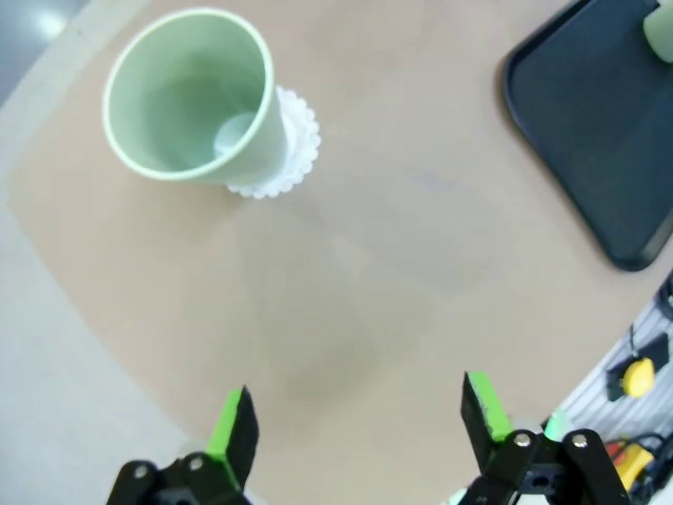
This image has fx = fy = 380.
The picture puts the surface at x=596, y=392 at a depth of 48 centimeters.
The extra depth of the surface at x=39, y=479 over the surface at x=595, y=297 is 14 centimeters.
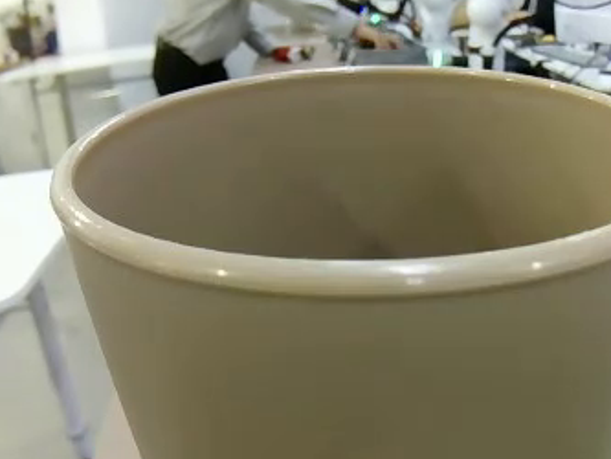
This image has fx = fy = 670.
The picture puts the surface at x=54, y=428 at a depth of 180 centimeters.
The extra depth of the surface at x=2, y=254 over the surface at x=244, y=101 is 82 centimeters.
